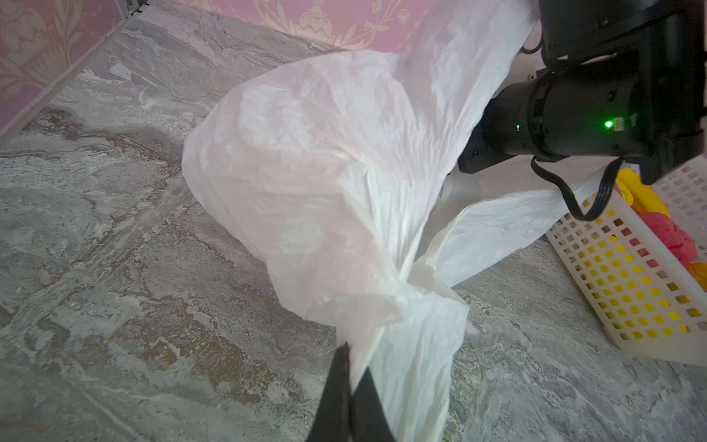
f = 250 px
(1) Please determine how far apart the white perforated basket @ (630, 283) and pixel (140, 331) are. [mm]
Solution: 455
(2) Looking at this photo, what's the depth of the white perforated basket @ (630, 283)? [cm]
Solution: 25.5
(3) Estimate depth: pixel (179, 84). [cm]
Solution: 33.2
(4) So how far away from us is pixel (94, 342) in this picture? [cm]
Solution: 17.9
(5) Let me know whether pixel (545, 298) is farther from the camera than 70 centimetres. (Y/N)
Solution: N
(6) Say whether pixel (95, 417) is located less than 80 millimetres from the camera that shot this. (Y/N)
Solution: N
